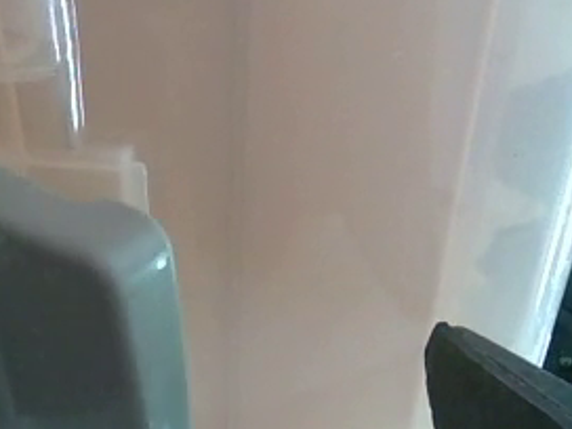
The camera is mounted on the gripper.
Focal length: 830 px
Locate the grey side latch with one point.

x=59, y=373

